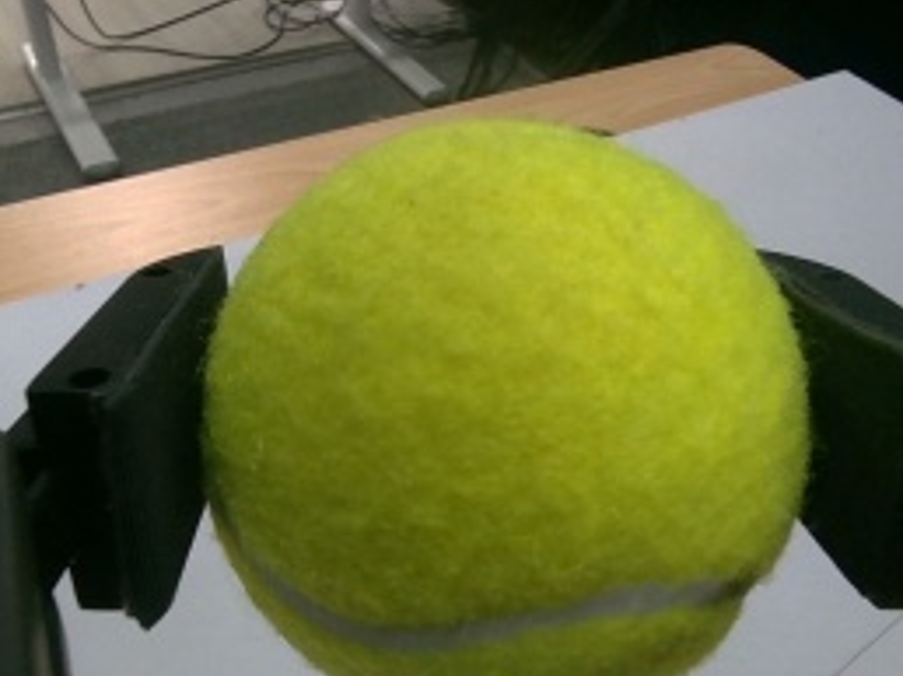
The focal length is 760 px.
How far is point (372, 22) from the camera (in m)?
2.096
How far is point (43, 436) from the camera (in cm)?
7.7
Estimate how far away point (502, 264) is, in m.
0.072
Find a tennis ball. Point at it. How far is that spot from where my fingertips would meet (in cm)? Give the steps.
Where the fingertips would meet: at (467, 334), depth ≈ 10.8 cm
Tennis ball: at (509, 443), depth ≈ 7.0 cm
Forward = object depth - fingertip depth = 7.0 - 10.8 = -3.8 cm
Right of the fingertips ≈ 0.2 cm
Down from the fingertips ≈ 1.2 cm
Total distance = √(forward² + right² + down²) = √((-3.8)² + 0.2² + 1.2²) = 4.0 cm
